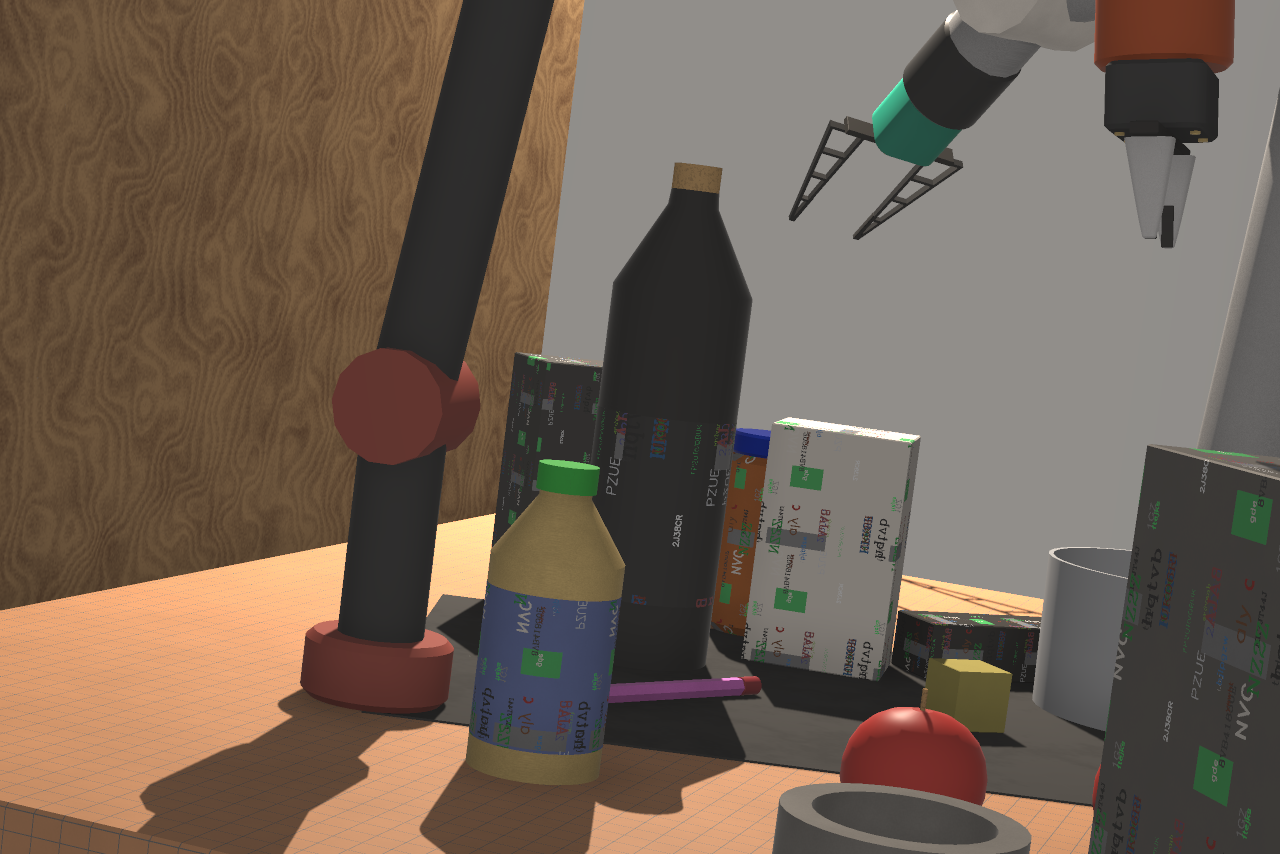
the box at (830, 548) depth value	5 feet
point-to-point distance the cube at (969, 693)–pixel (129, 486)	2 feet
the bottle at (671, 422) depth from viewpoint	5 feet
